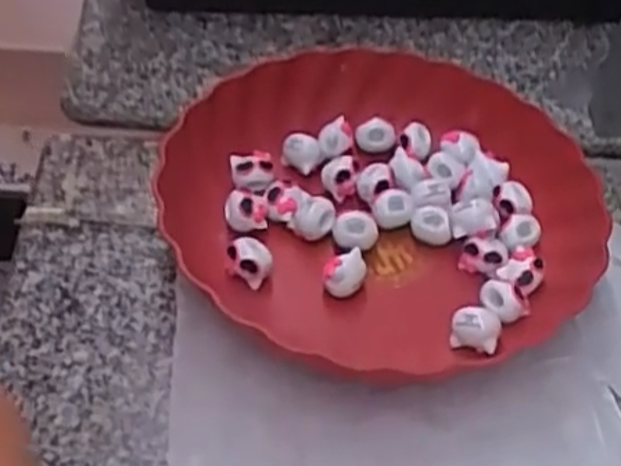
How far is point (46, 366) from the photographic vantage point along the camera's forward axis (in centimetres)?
45.2

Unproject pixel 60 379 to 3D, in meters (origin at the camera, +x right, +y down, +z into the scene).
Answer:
(-0.125, 0.073, 0.448)

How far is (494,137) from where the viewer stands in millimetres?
566

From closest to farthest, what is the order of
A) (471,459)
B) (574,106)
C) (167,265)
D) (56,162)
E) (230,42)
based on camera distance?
(471,459) < (167,265) < (56,162) < (574,106) < (230,42)

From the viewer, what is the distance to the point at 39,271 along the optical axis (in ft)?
1.623

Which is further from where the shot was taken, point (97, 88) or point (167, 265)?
point (97, 88)

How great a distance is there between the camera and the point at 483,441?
43.1 centimetres

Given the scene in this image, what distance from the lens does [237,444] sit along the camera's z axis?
42.9 centimetres

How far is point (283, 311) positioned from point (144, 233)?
0.307 feet

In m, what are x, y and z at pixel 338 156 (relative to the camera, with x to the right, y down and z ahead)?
(0.018, -0.048, 0.551)

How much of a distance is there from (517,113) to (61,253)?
0.292 metres

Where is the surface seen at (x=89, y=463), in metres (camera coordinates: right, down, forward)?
(-0.102, 0.107, 0.414)

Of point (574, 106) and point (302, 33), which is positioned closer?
point (574, 106)

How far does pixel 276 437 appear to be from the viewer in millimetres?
431

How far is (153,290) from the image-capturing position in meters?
0.490

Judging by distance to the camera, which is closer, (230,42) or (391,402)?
(391,402)

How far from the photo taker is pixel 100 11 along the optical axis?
0.686 metres

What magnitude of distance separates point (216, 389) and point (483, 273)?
0.165 metres

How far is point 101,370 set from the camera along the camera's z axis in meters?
0.452

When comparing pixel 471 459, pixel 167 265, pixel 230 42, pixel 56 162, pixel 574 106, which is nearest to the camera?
pixel 471 459

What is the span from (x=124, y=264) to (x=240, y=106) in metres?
0.121

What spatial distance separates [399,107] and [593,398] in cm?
23.0

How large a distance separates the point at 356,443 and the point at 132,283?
0.155 meters
